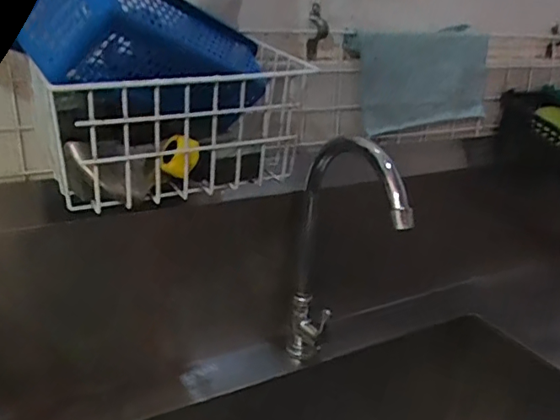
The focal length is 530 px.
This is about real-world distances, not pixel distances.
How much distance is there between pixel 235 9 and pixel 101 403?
434 millimetres

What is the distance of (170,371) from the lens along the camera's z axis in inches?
24.37

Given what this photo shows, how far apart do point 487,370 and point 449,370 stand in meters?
0.055

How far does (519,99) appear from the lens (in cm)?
83.7

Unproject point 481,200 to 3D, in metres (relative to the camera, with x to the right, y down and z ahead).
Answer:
(0.351, -0.017, 0.919)

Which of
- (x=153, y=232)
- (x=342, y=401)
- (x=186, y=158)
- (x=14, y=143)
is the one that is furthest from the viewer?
(x=342, y=401)

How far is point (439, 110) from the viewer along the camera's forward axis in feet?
2.440

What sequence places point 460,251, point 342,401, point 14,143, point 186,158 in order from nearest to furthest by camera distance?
point 186,158
point 14,143
point 342,401
point 460,251

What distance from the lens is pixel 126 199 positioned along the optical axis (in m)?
0.390

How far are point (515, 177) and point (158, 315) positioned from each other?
1.985 ft

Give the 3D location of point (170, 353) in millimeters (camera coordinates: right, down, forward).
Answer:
(-130, 171, 627)

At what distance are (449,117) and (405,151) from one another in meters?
0.089

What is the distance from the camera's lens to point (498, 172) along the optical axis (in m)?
0.831

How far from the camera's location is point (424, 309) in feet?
2.555

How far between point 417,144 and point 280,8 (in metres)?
0.279

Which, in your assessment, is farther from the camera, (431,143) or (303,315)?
(431,143)

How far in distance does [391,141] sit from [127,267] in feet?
1.252

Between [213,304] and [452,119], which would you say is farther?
[452,119]

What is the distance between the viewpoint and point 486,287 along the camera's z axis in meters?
0.840

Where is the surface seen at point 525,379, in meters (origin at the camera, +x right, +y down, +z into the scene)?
(0.349, 0.242, 0.751)

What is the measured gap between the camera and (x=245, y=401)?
0.620 meters

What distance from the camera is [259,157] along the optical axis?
17.31 inches

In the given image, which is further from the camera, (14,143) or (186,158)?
(14,143)
